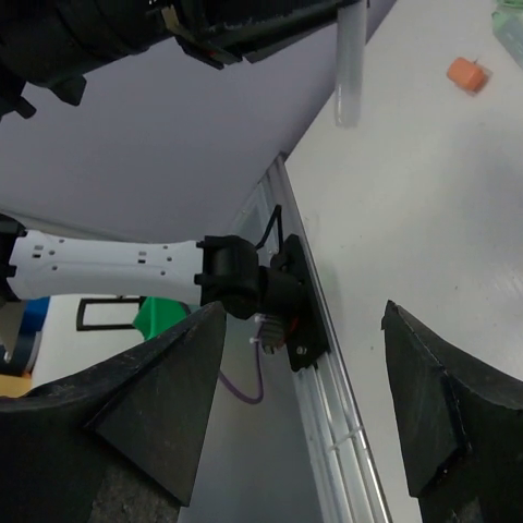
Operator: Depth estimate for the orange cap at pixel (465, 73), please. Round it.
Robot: 43 centimeters
